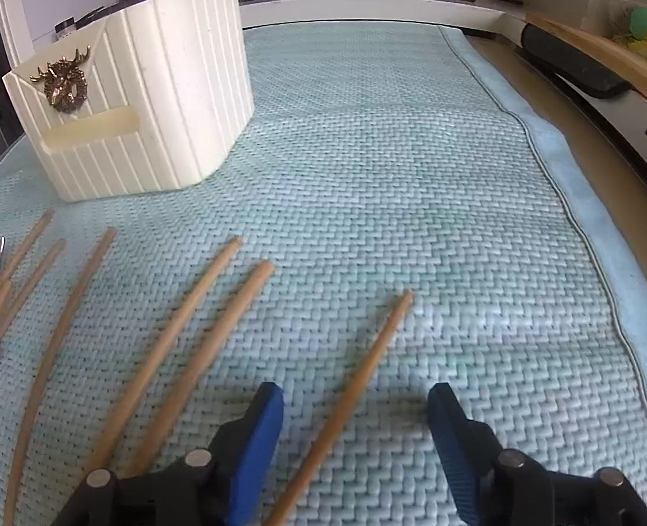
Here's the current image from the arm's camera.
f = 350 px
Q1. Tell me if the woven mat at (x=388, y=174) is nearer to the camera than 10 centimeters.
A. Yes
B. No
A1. B

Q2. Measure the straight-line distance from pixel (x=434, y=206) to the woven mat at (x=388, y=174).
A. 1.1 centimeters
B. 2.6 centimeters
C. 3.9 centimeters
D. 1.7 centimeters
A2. C

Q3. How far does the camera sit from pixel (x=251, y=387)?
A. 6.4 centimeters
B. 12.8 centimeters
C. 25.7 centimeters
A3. B

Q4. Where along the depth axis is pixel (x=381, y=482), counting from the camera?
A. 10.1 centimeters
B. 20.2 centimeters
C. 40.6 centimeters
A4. A

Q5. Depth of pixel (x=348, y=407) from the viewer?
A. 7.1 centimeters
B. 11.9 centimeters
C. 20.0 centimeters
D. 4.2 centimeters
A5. B

